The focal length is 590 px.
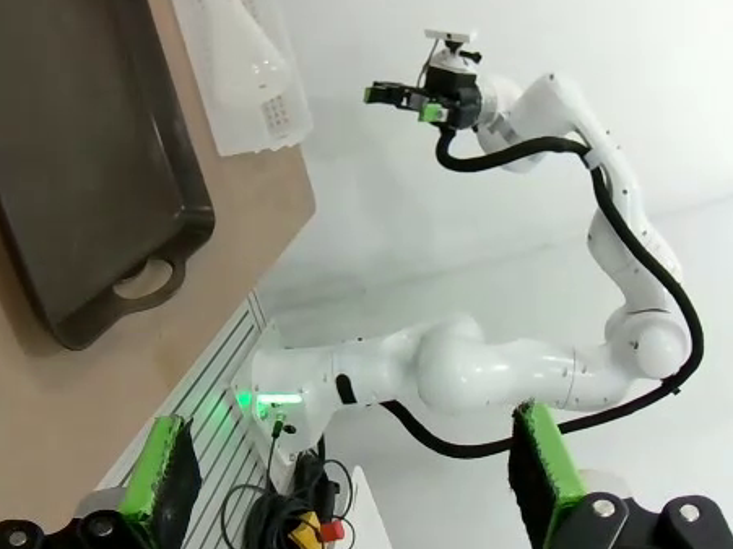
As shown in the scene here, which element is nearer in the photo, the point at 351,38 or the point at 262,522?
the point at 262,522

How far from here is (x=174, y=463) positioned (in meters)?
0.116

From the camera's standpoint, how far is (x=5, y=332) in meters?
0.339

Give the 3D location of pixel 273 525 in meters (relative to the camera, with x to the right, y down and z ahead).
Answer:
(-0.153, 0.429, 0.936)

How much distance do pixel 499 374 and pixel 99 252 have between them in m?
0.648

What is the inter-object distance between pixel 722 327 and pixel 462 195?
1.008 meters

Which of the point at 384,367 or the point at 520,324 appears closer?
the point at 384,367

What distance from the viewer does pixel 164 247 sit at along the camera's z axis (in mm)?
545

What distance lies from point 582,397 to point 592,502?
2.897ft

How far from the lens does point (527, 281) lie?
1.874 meters

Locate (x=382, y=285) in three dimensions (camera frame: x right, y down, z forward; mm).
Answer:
(55, 35, 1968)

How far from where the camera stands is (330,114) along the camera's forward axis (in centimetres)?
170.2

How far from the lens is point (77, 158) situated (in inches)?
17.23

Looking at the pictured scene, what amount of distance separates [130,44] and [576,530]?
58.9cm

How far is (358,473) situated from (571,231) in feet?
3.205

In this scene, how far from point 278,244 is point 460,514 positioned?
1732 millimetres

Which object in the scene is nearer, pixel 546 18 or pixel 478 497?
pixel 546 18

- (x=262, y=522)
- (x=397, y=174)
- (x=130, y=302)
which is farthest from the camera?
(x=397, y=174)

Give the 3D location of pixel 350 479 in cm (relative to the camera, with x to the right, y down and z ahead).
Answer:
(-3.5, 48.7, 133.9)

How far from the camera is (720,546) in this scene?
8.0 cm

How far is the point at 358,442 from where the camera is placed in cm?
208.5

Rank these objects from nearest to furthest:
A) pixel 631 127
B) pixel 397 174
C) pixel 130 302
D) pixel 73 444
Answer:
pixel 73 444 → pixel 130 302 → pixel 631 127 → pixel 397 174

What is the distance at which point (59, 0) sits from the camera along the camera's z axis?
16.89 inches
